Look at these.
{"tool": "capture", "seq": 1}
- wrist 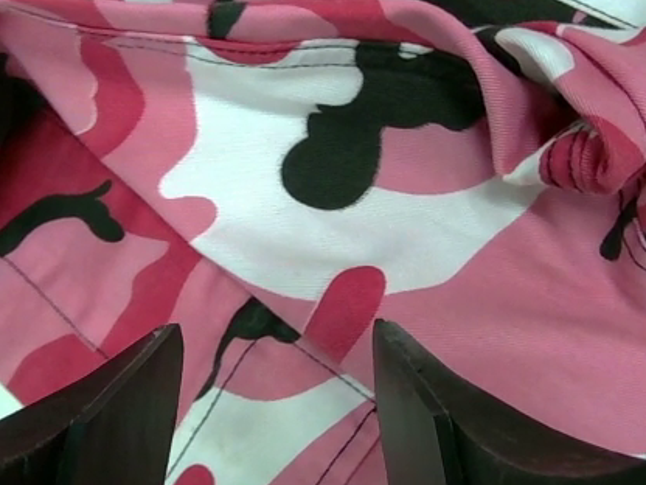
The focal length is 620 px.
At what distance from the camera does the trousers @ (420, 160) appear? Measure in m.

0.191

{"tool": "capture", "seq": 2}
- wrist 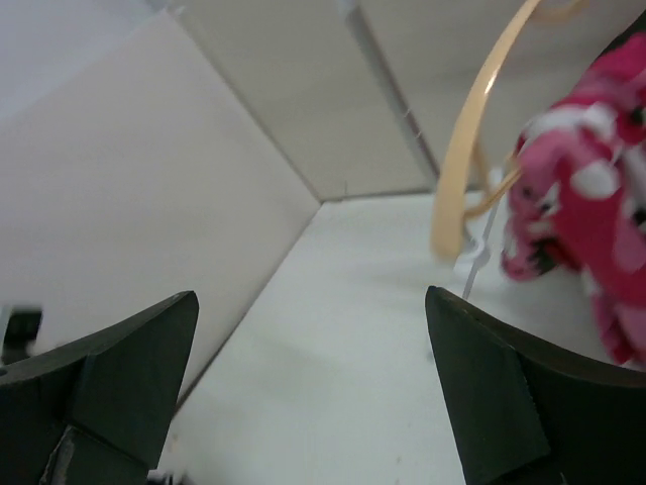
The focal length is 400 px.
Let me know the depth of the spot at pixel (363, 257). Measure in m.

0.821

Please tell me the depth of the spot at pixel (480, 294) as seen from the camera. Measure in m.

0.595

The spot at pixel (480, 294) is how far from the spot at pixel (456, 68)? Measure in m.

0.353

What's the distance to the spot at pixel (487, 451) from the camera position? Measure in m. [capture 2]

0.095

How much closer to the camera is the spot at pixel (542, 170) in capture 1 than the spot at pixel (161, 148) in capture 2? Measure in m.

0.657

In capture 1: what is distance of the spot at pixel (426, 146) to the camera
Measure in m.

0.190

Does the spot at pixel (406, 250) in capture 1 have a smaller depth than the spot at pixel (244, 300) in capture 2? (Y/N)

Y

